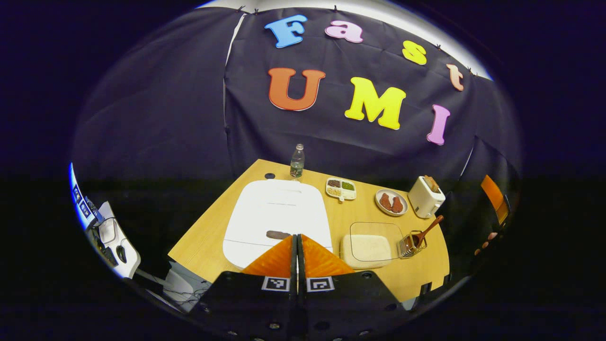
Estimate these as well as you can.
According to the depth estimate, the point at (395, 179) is 85.1 centimetres from the camera.
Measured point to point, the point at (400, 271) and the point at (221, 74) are 132.2 centimetres apart.
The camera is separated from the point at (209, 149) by 78.6 centimetres.
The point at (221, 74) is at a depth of 59.4 centimetres.
